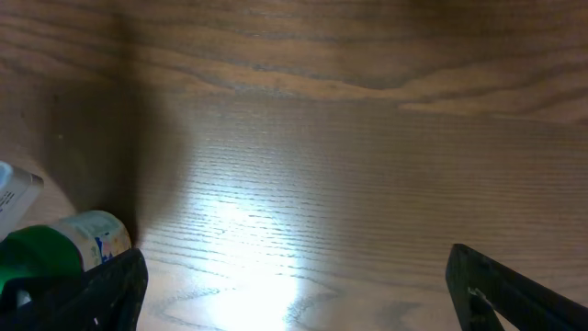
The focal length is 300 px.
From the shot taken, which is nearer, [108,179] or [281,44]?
[281,44]

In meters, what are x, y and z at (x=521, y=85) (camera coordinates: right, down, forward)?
(0.186, -0.064, 0.238)

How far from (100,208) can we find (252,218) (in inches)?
5.80

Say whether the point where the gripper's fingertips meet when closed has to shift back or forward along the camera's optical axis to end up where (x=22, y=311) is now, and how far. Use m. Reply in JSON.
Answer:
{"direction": "back", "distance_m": 0.034}

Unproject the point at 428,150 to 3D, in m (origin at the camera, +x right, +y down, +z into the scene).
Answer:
(0.117, -0.012, 0.254)

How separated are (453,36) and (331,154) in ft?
0.442

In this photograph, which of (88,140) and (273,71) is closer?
(273,71)

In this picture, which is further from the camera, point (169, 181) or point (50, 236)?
point (169, 181)

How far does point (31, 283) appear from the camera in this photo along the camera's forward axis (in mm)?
179

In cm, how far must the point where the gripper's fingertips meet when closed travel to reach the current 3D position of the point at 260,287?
21.6

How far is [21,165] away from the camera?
28.0cm

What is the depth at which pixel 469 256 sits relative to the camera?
8.3 centimetres

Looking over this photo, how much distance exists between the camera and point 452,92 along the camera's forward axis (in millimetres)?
243

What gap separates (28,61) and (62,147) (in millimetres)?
79

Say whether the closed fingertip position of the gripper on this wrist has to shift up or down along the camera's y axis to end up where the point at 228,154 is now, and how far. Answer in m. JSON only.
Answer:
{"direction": "up", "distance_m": 0.044}

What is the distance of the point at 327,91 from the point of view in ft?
0.816

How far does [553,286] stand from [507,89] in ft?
0.614

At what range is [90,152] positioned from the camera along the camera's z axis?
273 millimetres

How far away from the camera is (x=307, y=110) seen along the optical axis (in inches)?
9.97

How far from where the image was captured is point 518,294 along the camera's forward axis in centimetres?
6.5

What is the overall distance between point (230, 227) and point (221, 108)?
4.30 inches

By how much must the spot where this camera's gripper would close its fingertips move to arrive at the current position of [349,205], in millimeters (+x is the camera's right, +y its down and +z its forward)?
(52, 2, 173)

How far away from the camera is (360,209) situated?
0.880 feet

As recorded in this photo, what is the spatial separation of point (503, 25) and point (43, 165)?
0.417 metres

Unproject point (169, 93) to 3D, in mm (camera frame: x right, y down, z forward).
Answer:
(-105, -61, 257)
